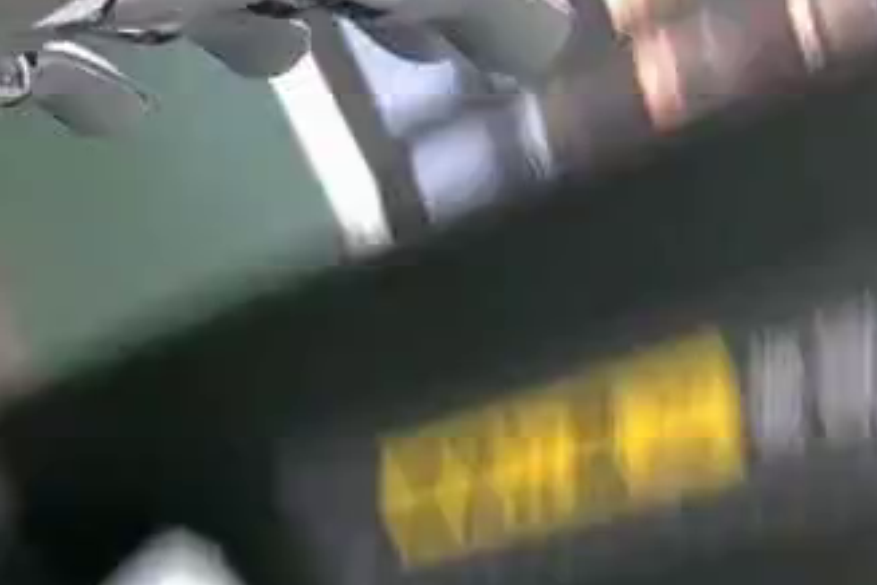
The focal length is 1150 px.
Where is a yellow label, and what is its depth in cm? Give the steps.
Pixel: (612, 444)
Endpoints: (381, 512), (742, 401)
Size in pixels = √((742 − 381)² + (512 − 401)²) = 378 px
Actual size ≈ 8.7 cm
Depth = focal length × actual size ÷ size in pixels = 1150 × 8.7 ÷ 378 = 26.5 cm
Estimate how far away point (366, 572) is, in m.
0.286
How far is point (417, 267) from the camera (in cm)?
25.2
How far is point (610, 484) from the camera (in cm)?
24.9
